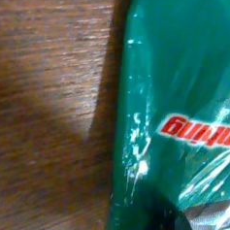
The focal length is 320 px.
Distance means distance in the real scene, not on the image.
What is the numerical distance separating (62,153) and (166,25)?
3.7cm

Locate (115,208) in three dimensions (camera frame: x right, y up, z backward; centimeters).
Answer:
(0.1, -2.5, -8.6)

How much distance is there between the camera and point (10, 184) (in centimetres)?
7.2

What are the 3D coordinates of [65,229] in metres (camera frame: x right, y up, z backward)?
(-0.012, -0.030, -0.085)

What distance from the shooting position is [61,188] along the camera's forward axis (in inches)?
3.10

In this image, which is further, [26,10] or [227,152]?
[227,152]

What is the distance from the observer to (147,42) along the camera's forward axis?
70mm

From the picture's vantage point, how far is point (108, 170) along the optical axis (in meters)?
0.08

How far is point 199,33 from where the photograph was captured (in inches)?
2.86

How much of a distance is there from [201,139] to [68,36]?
4.6cm

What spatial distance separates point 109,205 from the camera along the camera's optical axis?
0.285ft

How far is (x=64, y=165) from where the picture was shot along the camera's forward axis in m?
0.08

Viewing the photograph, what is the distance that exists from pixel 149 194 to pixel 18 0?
57 millimetres

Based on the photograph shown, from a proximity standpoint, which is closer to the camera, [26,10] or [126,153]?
[26,10]

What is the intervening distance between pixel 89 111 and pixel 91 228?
3.6 cm

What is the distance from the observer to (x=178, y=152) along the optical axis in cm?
8.6

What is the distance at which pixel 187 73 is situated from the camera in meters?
0.08

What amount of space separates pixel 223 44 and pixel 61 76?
0.132 feet

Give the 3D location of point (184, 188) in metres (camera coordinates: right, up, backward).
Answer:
(0.020, -0.021, -0.089)

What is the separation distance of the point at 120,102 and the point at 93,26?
0.061 ft
